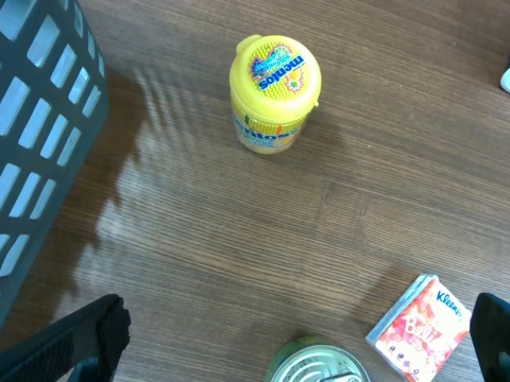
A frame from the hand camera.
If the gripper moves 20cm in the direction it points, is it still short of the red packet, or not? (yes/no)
No
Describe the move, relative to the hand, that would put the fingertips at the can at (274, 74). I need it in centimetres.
Left: 1.5cm, up: 4.5cm, forward: 14.4cm
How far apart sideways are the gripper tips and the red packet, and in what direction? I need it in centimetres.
Right: 8.8cm
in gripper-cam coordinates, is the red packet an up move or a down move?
Down
